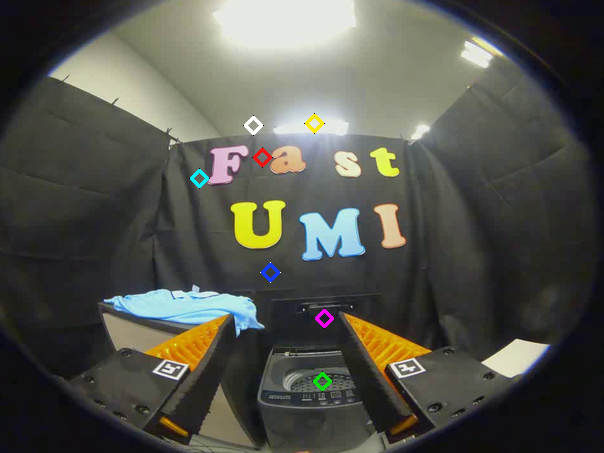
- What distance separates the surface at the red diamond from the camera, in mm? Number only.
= 1317
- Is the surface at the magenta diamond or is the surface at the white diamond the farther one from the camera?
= surface at the white diamond
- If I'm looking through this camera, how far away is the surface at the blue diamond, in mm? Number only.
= 1136
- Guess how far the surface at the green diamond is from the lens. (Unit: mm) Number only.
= 423
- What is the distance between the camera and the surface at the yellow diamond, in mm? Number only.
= 2565
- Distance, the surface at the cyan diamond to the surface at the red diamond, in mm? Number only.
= 442
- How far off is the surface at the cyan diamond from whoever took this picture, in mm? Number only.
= 1194
